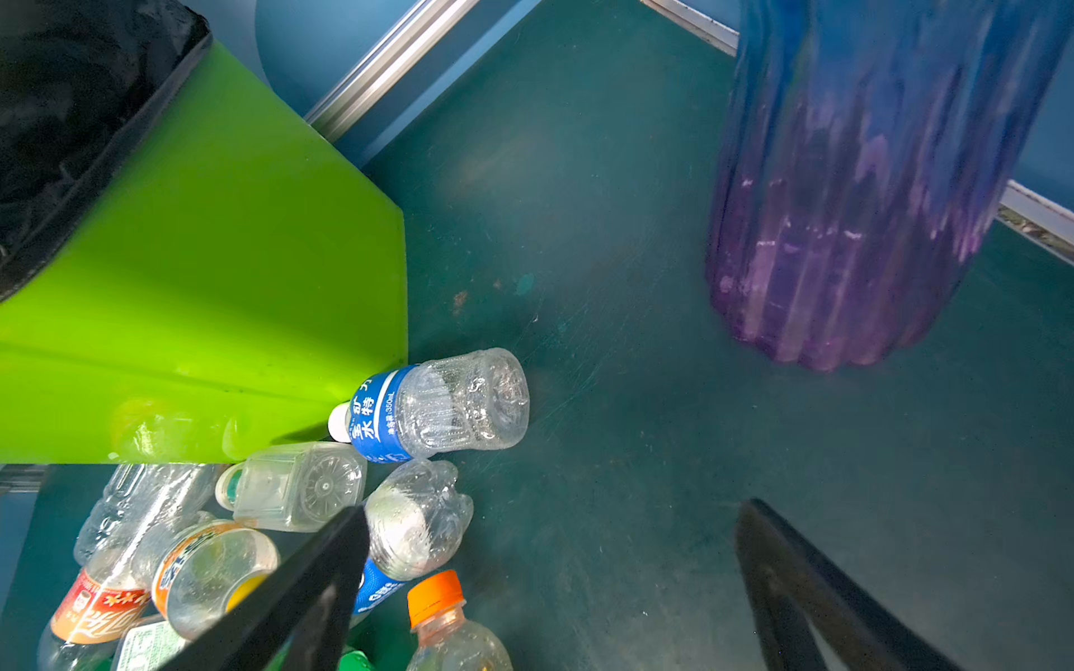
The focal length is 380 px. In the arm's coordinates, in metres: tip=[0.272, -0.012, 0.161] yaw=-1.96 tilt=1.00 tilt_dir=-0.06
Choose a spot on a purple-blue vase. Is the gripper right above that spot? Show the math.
Purple-blue vase: pixel (860, 203)
Going straight down, the gripper lands at: (655, 512)
Error right in the picture ~ 0.092 m
Error up in the picture ~ 0.076 m
Picture right, in the arm's axes = (cos(yaw), sin(yaw)) = (cos(-1.96), sin(-1.96)) = (-0.379, -0.925)
Picture up, in the arm's axes = (-sin(yaw), cos(yaw)) = (0.925, -0.379)
Move = error right * picture right + error up * picture up = 0.092 * (-0.379, -0.925) + 0.076 * (0.925, -0.379) = (0.035, -0.114) m
New position = tip + move = (0.272, -0.012) + (0.035, -0.114) = (0.307, -0.126) m
Distance to move = sqrt(0.035**2 + (-0.114)**2) = 0.119 m
Lined up (within 0.02 m)? 0.119 >= 0.02, so no
